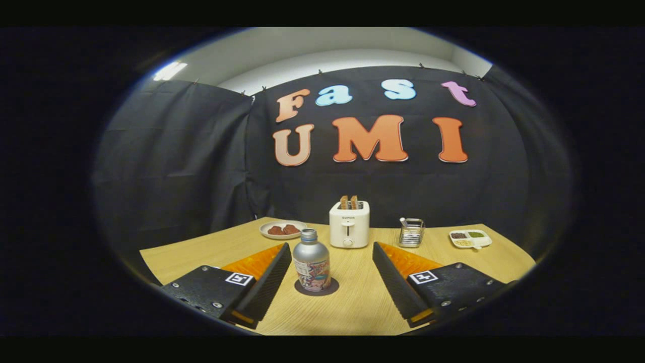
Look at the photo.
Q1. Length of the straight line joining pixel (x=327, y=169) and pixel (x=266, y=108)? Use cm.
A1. 72.4 cm

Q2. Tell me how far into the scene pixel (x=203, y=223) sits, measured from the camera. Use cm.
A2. 74.0 cm

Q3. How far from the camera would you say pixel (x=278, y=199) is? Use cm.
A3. 103.3 cm

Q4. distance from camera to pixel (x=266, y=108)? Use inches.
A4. 39.8 in

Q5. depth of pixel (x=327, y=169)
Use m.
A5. 0.870 m

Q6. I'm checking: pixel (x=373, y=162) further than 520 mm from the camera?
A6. yes

